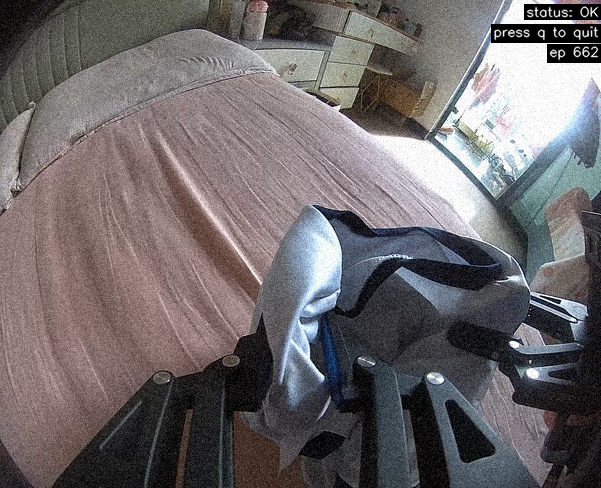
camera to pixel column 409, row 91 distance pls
107.2 centimetres
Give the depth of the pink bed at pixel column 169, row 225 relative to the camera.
22.0 centimetres
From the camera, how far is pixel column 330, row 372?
7.5 centimetres
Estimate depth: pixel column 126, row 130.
28.2 centimetres
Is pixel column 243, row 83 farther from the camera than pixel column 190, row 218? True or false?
true
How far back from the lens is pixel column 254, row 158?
28.2 centimetres
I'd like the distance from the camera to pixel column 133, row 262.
19.4 centimetres
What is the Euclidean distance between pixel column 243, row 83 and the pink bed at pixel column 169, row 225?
37.4 centimetres
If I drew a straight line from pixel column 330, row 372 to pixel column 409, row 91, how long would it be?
162.4 centimetres
